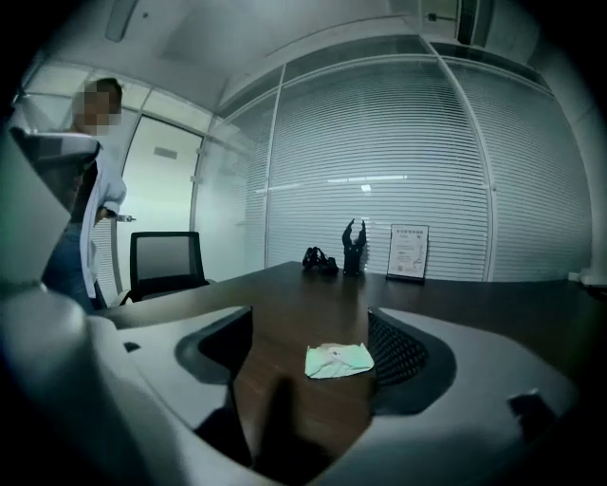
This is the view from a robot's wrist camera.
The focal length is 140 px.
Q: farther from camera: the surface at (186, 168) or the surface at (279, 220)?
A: The surface at (186, 168).
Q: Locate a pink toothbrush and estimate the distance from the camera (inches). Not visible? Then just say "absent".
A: absent
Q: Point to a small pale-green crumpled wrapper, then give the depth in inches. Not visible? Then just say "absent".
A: (339, 360), 6.0 inches
